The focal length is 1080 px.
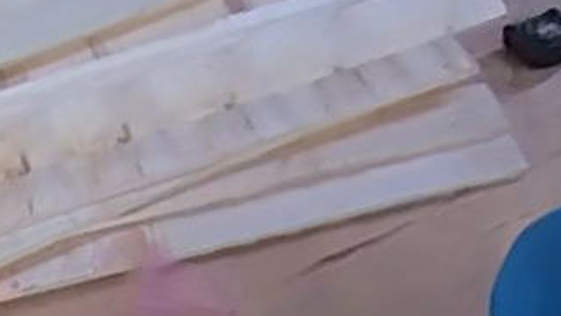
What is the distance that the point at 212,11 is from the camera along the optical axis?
127.8cm

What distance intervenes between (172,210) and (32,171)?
168 mm

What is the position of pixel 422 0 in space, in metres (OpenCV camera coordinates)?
(0.163, -0.180, 1.249)

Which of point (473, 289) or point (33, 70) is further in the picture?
point (33, 70)

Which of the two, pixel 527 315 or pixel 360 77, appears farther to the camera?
pixel 360 77

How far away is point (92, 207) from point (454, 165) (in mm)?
371

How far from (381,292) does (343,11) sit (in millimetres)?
370

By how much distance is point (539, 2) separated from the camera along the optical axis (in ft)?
4.24

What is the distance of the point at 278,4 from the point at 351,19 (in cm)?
8.9

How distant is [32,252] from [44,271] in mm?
23

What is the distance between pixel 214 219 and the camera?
109.0 centimetres

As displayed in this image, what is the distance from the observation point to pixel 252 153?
1130 millimetres

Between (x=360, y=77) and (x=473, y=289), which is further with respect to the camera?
(x=360, y=77)

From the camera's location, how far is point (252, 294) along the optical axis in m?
1.04

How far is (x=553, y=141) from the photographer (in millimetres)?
1135

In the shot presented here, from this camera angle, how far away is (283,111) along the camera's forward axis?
116.3 centimetres

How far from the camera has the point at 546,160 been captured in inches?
43.90

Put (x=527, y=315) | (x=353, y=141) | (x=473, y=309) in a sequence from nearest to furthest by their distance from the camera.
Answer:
1. (x=527, y=315)
2. (x=473, y=309)
3. (x=353, y=141)

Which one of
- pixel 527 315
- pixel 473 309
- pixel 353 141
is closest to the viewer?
pixel 527 315

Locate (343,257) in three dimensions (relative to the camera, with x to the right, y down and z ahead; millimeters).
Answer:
(62, 99, 1074)

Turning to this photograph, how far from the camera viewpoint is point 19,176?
3.677 feet

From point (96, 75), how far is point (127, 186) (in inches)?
7.25

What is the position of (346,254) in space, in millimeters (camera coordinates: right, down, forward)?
(66, 96, 1076)
